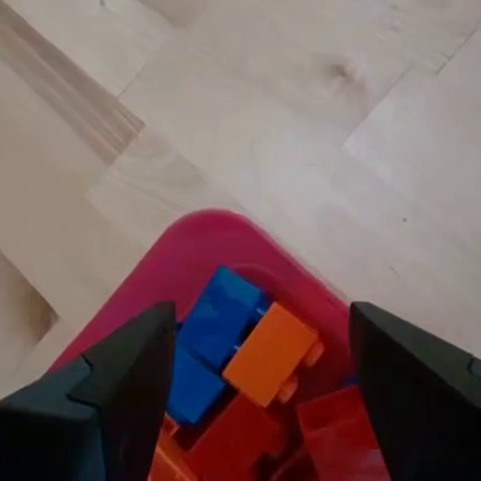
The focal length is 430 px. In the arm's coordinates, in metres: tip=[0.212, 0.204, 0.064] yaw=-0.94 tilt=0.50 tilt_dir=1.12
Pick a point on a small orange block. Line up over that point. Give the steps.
Small orange block: pixel (279, 345)
Spot straight below the gripper: (280, 306)
Error right in the image: about -0.001 m
Error up in the image: about -0.013 m
Image right, in the arm's axes = (cos(yaw), sin(yaw)) = (cos(-0.94), sin(-0.94)) = (0.590, -0.808)
Image up, in the arm's axes = (-sin(yaw), cos(yaw)) = (0.808, 0.590)
Move = error right * image right + error up * image up = -0.001 * (0.590, -0.808) + (-0.013) * (0.808, 0.590) = (-0.011, -0.007) m
Goal = tip + move = (0.212, 0.204) + (-0.011, -0.007) = (0.201, 0.197) m
Length of the move = sqrt((-0.011)^2 + (-0.007)^2) = 0.013 m
Already lined up (within 0.02 m)? 0.013 < 0.02, so yes
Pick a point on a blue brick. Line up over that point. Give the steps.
Blue brick: pixel (229, 307)
Spot straight below the gripper: (280, 306)
Error right in the image: about -0.018 m
Error up in the image: about -0.001 m
Image right, in the arm's axes = (cos(yaw), sin(yaw)) = (cos(-0.94), sin(-0.94)) = (0.590, -0.808)
Image up, in the arm's axes = (-sin(yaw), cos(yaw)) = (0.808, 0.590)
Move = error right * image right + error up * image up = -0.018 * (0.590, -0.808) + (-0.001) * (0.808, 0.590) = (-0.011, 0.014) m
Goal = tip + move = (0.212, 0.204) + (-0.011, 0.014) = (0.201, 0.218) m
Length of the move = sqrt((-0.011)^2 + 0.014^2) = 0.018 m
Already lined up (within 0.02 m)? 0.018 < 0.02, so yes
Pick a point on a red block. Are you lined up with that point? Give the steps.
Red block: pixel (243, 436)
Spot straight below the gripper: (280, 306)
Error right in the image: about -0.014 m
Error up in the image: about -0.044 m
Image right, in the arm's axes = (cos(yaw), sin(yaw)) = (cos(-0.94), sin(-0.94)) = (0.590, -0.808)
Image up, in the arm's axes = (-sin(yaw), cos(yaw)) = (0.808, 0.590)
Move = error right * image right + error up * image up = -0.014 * (0.590, -0.808) + (-0.044) * (0.808, 0.590) = (-0.044, -0.015) m
Goal = tip + move = (0.212, 0.204) + (-0.044, -0.015) = (0.168, 0.189) m
Length of the move = sqrt((-0.044)^2 + (-0.015)^2) = 0.046 m
Lined up (within 0.02 m)? 0.046 >= 0.02, so no
